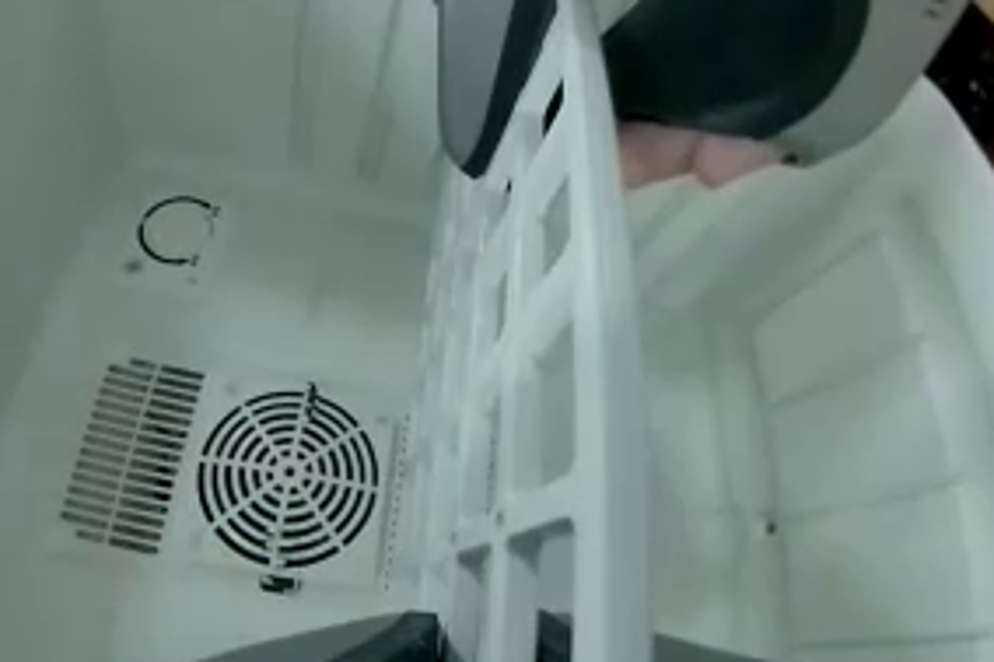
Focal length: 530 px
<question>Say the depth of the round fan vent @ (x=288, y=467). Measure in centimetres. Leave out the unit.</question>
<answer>24.2</answer>
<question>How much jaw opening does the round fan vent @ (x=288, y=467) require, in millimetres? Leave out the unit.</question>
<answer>83</answer>
